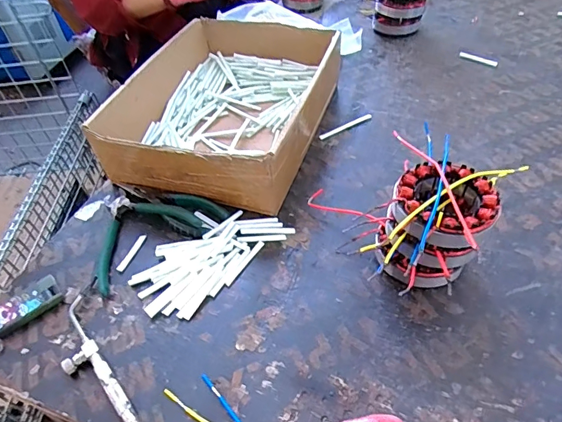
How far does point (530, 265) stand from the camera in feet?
1.388

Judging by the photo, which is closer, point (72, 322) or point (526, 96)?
point (72, 322)

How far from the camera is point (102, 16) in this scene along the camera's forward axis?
34.57 inches

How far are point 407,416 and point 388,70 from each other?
0.547 metres

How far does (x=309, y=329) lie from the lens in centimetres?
39.1

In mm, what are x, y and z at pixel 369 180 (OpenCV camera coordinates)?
(111, -39, 530)

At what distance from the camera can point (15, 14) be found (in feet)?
3.175

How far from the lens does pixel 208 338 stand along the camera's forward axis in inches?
15.50

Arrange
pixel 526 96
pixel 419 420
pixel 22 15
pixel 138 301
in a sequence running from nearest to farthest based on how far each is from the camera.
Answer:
pixel 419 420, pixel 138 301, pixel 526 96, pixel 22 15

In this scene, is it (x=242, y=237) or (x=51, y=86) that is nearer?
(x=242, y=237)

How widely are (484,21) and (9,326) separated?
2.930 ft

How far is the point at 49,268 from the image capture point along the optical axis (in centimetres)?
46.1

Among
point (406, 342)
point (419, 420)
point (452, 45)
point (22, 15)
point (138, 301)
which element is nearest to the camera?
point (419, 420)

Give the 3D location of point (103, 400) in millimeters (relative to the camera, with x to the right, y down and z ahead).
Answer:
(-152, 162, 356)

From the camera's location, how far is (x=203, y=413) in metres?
0.347

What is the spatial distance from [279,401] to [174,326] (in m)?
0.125

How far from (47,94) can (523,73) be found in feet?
3.776

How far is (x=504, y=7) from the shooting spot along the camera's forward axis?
2.721 ft

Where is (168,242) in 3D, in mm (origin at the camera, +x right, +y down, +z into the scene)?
(-127, 36, 470)

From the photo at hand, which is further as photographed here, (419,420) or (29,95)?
(29,95)

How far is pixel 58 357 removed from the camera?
39.0 cm

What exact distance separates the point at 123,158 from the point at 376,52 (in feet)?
1.564

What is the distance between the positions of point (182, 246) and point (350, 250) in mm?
183
